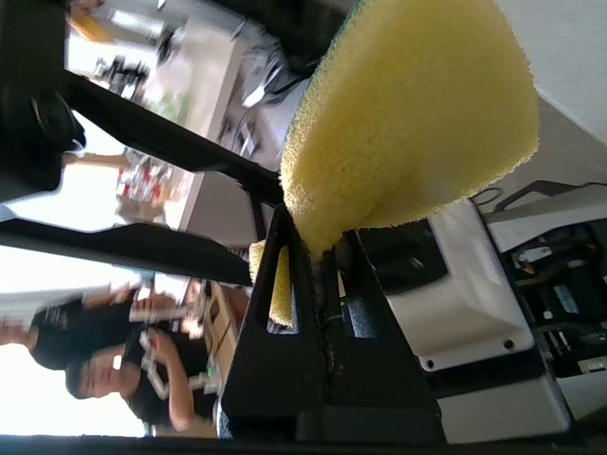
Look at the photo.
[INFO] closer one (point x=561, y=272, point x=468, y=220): point x=468, y=220
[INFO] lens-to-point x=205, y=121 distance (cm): 146
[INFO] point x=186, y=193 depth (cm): 162
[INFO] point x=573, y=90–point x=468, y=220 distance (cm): 16
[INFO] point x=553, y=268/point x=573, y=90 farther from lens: point x=553, y=268
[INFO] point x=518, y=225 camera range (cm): 113
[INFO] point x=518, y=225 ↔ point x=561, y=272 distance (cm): 15
